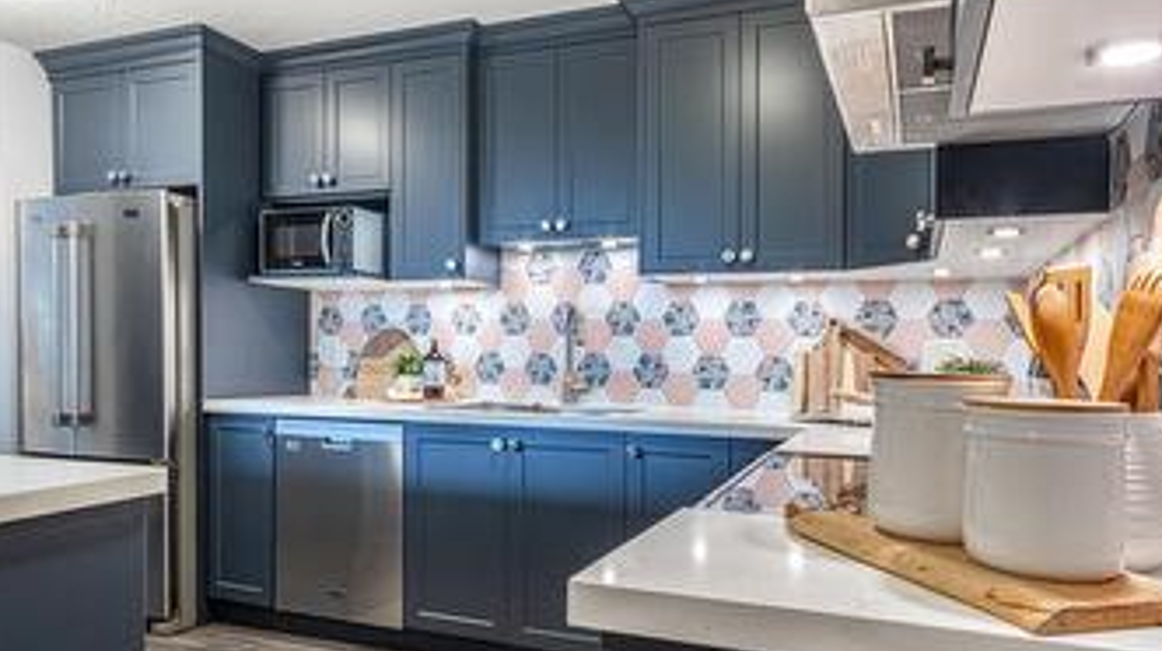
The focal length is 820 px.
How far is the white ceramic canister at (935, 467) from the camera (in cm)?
82.1
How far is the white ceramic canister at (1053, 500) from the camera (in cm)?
65.6
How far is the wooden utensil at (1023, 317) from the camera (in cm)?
101.5
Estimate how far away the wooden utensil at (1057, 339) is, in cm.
94.8
